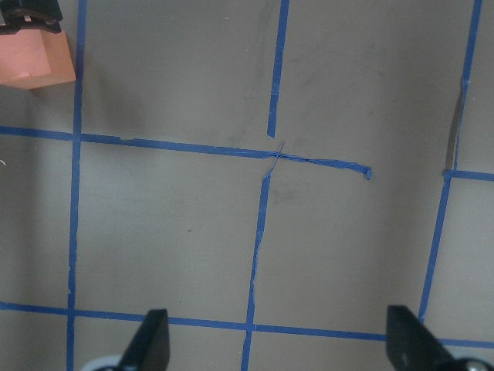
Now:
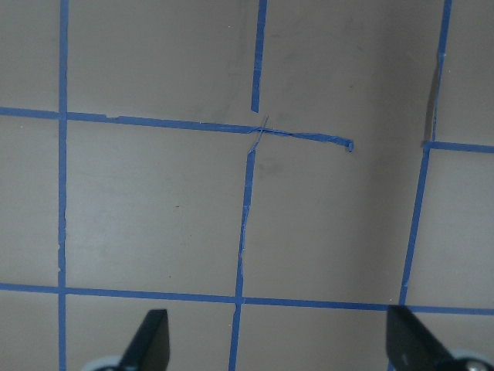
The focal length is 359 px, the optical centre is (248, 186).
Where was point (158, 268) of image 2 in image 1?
[169, 293]
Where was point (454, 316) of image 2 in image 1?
[472, 349]
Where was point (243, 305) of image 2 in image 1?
[254, 333]
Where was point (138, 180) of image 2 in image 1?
[151, 203]
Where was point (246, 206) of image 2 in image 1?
[260, 232]
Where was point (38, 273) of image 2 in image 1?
[47, 295]
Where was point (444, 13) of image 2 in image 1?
[469, 39]
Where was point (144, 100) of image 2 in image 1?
[159, 123]
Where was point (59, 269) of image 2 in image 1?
[69, 291]
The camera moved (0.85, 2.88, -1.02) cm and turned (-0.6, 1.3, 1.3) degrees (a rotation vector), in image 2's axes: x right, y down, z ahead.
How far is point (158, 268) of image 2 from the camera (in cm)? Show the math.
Match in image 1: (169, 293)
Lens distortion: small
Without the rotation = (169, 293) rotated by (0.6, -1.3, -1.3) degrees = (163, 291)
Parallax in y = 291 - 268 = 23 px
Pixels from centre = 291 - 186 = 105 px
Depth = (focal length * move down - pixels from centre * move ahead) / parallax = (359 * 2.88 - 105 * (-1.02)) / 23 = (1033.92 - (-107.1)) / 23 = 1141.02 / 23 = 49.6 cm
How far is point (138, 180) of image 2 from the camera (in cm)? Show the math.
Match in image 1: (151, 203)
Lens distortion: small
Without the rotation = (151, 203) rotated by (0.6, -1.3, -1.3) degrees = (143, 202)
Parallax in y = 202 - 180 = 22 px
Pixels from centre = 202 - 186 = 16 px
Depth = (focal length * move down - pixels from centre * move ahead) / parallax = (359 * 2.88 - 16 * (-1.02)) / 22 = (1033.92 - (-16.32)) / 22 = 1050.24 / 22 = 47.7 cm
